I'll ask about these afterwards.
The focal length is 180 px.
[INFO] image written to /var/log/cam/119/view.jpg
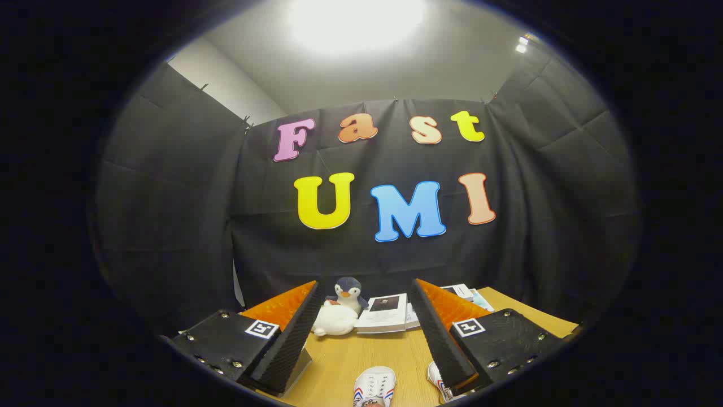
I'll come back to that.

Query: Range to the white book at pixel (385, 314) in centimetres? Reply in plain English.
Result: About 55.1 centimetres.
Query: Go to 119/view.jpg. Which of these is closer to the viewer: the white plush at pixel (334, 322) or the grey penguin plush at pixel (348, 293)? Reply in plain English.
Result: The white plush is closest.
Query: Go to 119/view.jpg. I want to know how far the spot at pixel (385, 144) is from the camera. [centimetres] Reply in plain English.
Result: 96.2 centimetres or so.
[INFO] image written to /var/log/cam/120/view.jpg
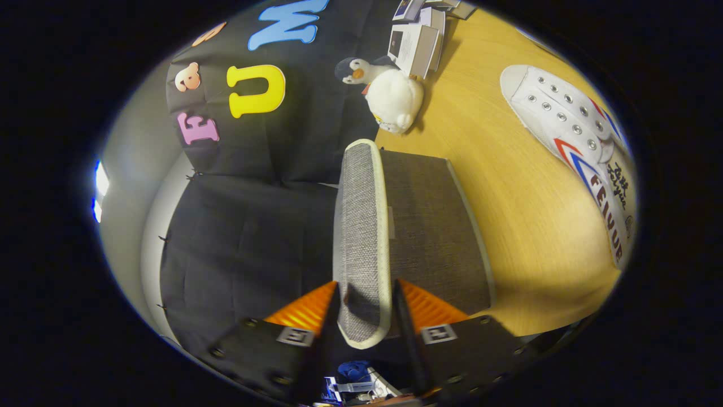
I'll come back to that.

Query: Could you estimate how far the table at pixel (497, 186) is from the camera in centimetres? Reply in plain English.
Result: Its depth is about 19.6 centimetres.
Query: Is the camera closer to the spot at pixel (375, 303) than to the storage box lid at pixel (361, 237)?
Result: Yep
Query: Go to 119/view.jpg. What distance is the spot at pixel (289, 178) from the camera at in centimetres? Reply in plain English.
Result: 98.4 centimetres, roughly.
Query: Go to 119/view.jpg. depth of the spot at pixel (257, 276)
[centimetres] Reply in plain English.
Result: Maybe 90.6 centimetres.
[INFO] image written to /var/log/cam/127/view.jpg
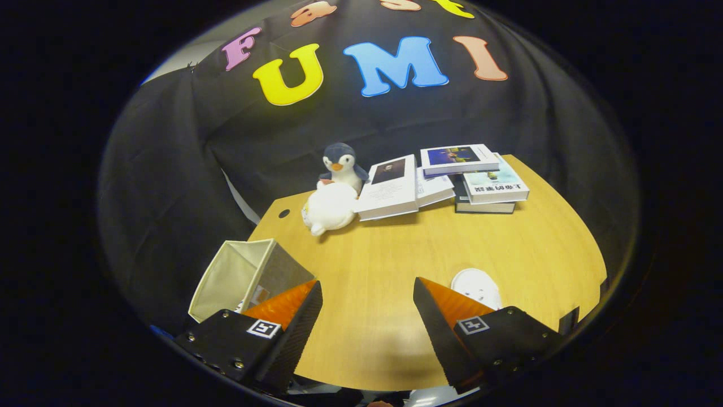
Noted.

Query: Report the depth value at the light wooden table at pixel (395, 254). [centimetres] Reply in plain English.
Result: It's 41.1 centimetres away.
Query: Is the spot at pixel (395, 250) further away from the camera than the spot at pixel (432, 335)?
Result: Yep
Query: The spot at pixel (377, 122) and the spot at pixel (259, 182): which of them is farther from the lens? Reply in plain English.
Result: I'd go with the spot at pixel (259, 182).
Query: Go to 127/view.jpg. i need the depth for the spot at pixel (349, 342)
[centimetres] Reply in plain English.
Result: The spot at pixel (349, 342) sits about 26.2 centimetres away.
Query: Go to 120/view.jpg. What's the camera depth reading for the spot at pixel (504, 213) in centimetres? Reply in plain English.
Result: Roughly 18.5 centimetres.
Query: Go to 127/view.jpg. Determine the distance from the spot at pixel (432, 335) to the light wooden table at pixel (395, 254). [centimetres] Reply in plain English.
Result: About 32.6 centimetres apart.
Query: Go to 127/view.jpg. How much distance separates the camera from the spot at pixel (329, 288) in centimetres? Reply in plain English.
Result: Around 38.2 centimetres.
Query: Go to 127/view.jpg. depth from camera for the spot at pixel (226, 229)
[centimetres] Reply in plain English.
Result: About 83.8 centimetres from the camera.
